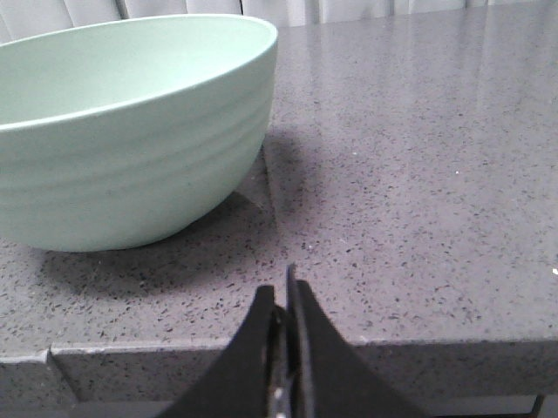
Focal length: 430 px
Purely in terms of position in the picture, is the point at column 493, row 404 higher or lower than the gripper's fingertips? lower
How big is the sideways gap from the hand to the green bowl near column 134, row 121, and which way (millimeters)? 54 mm to the left
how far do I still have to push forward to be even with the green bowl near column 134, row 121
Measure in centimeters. about 5.7 cm
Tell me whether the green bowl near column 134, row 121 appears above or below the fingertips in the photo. above
